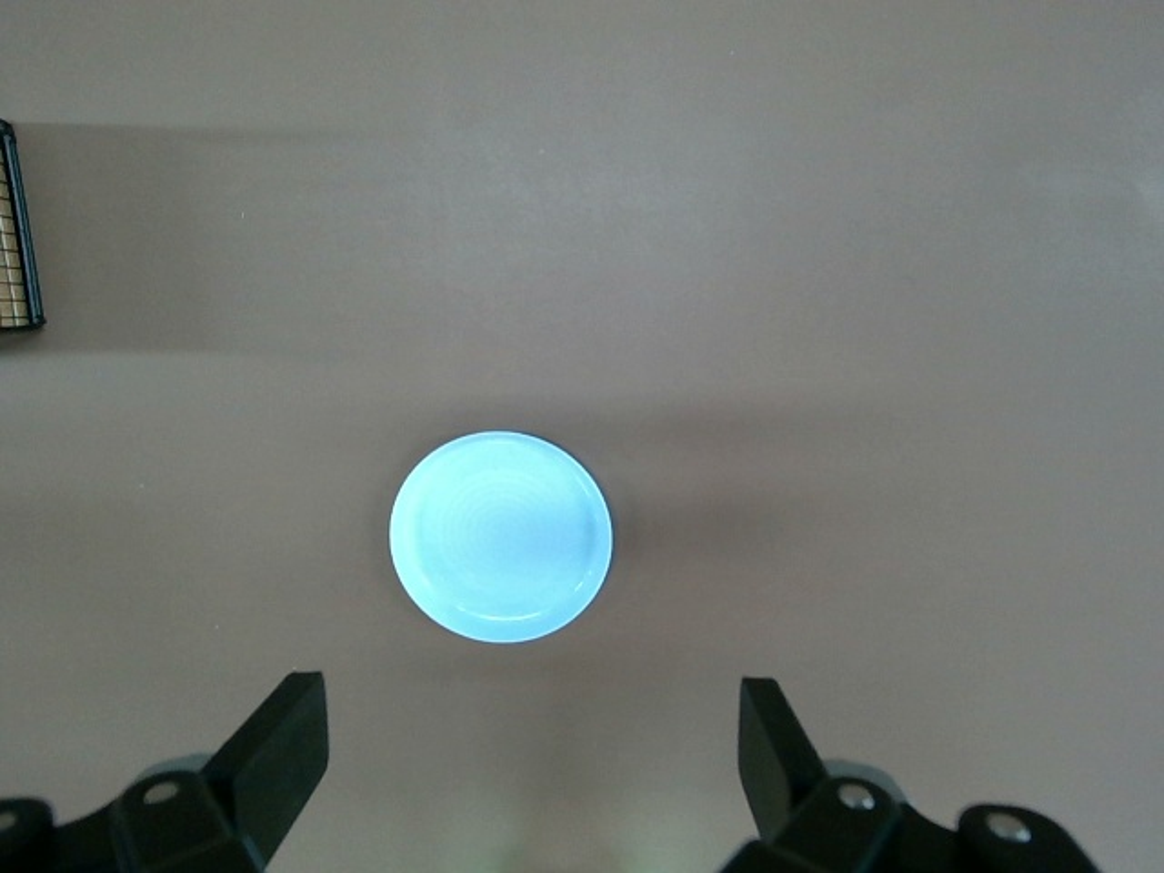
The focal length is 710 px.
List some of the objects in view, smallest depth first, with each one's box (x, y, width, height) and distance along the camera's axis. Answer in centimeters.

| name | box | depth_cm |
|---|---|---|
| black wire mesh basket | [0, 120, 45, 211] | 55.5 |
| light blue plate | [389, 431, 224, 211] | 60.3 |

